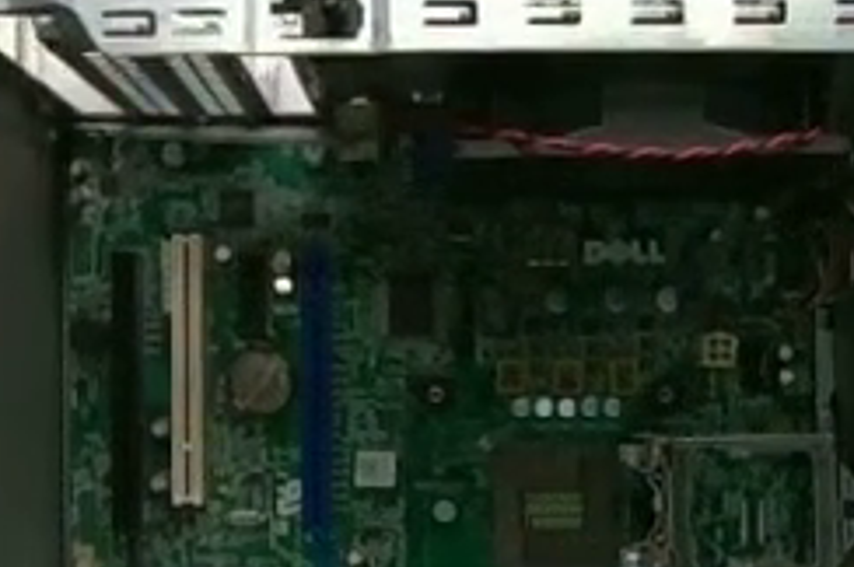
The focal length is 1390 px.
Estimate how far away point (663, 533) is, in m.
0.445
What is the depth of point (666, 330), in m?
0.450
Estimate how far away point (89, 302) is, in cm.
44.6
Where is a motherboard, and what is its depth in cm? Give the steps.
Location: (376, 386)
Opposite edges: (71, 502), (848, 502)
Span in the image = 848 - 71 = 777 px
Physical span ≈ 24.6 cm
Depth = focal length × physical span / span in the image = 1390 × 24.6 / 777 = 44.0 cm
